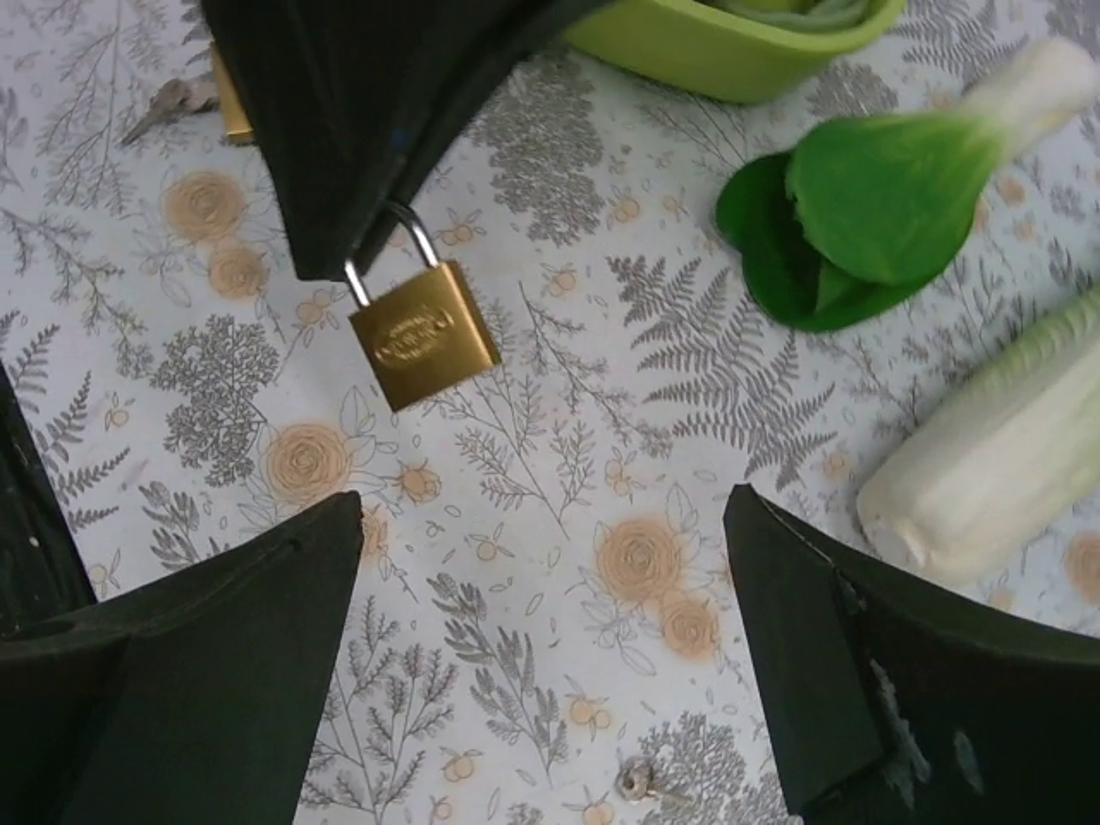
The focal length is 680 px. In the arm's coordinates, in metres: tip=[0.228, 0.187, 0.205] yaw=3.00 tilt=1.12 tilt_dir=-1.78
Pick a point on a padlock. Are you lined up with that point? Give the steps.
Padlock: at (425, 339)
Going straight down, the gripper lands at: (494, 552)
Gap right in the image ≈ -0.029 m
Gap up in the image ≈ 0.047 m
Image right, in the arm's axes = (cos(yaw), sin(yaw)) = (cos(3.00), sin(3.00)) = (-0.990, 0.141)
Image up, in the arm's axes = (-sin(yaw), cos(yaw)) = (-0.141, -0.990)
Move = gap right × image right + gap up × image up = -0.029 × (-0.990, 0.141) + 0.047 × (-0.141, -0.990) = (0.022, -0.051) m
New position = tip + move = (0.228, 0.187) + (0.022, -0.051) = (0.250, 0.136) m
Distance to move = √(0.022² + (-0.051)²) = 0.056 m
Lined up (within 0.02 m)? 0.056 ≥ 0.02, so no
